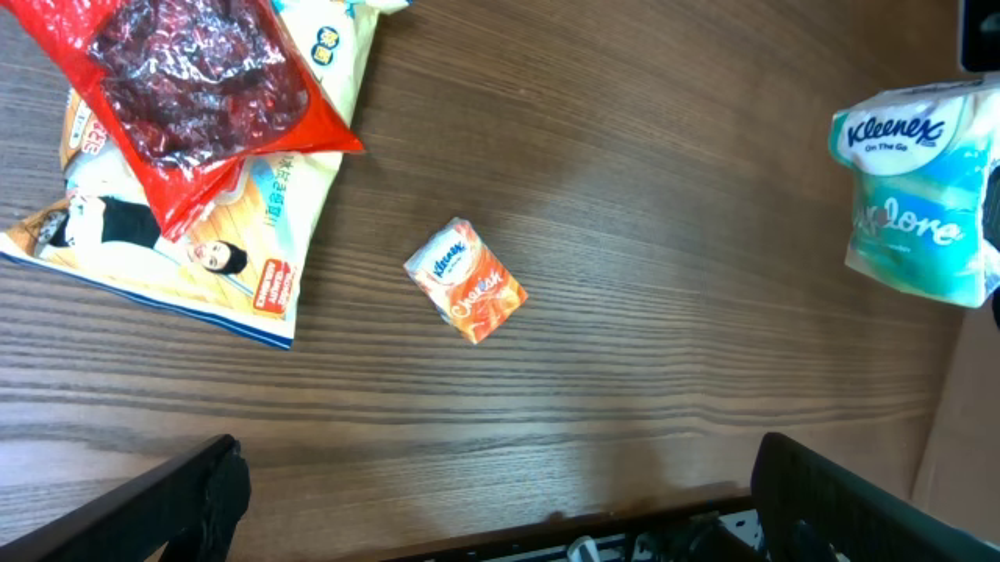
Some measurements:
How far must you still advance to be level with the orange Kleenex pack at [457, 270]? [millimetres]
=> 229 mm.
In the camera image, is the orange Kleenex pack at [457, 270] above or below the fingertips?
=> Above.
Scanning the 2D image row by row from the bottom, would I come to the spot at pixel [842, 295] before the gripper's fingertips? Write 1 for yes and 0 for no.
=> 0.
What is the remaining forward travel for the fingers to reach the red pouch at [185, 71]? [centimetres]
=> 17 cm.
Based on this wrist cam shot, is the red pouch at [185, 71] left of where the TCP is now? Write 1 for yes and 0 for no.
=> 1
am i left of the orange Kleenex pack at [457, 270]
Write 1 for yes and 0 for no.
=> 0
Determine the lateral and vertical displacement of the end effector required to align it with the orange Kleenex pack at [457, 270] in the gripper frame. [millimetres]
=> Left 28 mm, then down 66 mm.
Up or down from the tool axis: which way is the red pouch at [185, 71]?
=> Up.
